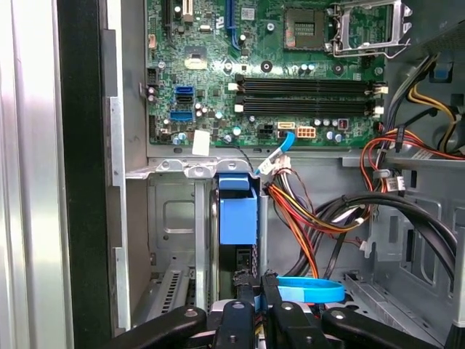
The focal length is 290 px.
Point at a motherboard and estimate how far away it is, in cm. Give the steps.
Location: (245, 72)
Edges: (147, 72), (383, 74)
Apparent size = √((383 - 147)² + (74 - 72)²) = 236 px
True size ≈ 24.7 cm
Depth = focal length · true size / apparent size = 290 · 24.7 / 236 = 30.4 cm
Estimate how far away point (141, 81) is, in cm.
28.0
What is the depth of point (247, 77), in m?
0.29
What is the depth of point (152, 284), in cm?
28.5
